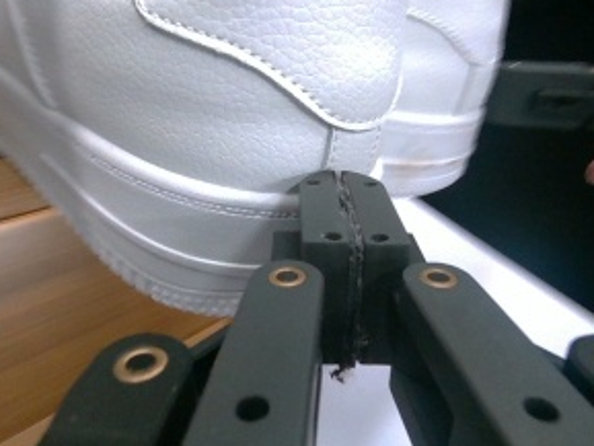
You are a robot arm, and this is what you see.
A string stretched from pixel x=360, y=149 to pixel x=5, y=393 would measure 0.277 meters.
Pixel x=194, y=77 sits 0.100 meters from the camera.
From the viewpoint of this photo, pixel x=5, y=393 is 0.277 meters away.
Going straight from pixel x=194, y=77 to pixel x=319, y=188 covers 0.038 meters.
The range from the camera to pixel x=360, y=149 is 0.127 meters.
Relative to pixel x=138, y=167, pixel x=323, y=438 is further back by 0.195 meters.
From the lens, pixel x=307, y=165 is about 0.119 meters away.
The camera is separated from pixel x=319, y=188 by 0.105 meters.
